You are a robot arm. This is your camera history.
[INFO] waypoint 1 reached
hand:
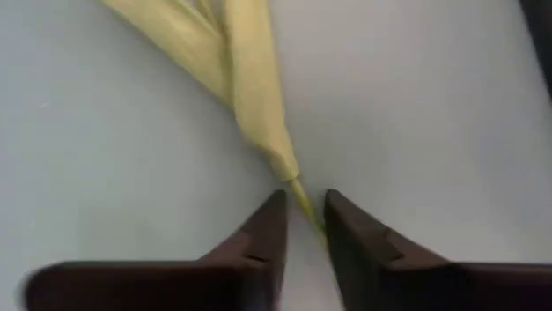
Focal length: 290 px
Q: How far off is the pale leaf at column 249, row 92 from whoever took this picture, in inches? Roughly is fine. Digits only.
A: 3
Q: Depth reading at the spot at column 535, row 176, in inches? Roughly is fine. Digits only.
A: 3
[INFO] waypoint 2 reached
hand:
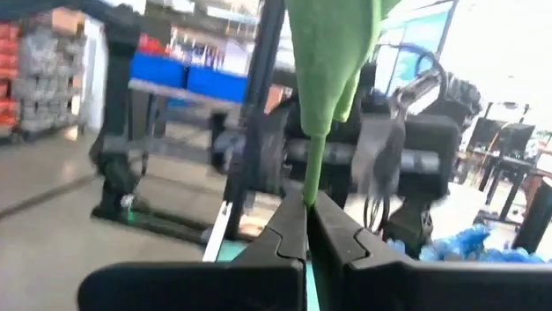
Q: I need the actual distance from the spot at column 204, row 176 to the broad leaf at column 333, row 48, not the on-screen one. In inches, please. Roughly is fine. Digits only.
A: 122
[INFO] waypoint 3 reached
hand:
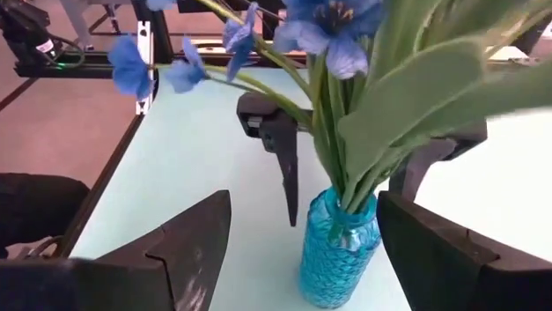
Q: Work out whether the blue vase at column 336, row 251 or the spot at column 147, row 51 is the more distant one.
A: spot at column 147, row 51
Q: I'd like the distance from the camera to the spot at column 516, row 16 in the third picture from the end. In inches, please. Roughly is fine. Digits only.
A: 3
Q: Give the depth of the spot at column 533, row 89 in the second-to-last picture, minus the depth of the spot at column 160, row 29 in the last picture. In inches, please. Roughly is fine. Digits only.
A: 122
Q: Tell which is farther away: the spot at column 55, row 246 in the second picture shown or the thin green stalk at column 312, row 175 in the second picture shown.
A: spot at column 55, row 246 in the second picture shown
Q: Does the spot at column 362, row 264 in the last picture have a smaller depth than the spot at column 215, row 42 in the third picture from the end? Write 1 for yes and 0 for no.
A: 0
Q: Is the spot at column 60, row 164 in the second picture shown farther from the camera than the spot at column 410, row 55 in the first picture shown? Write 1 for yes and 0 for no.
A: 1
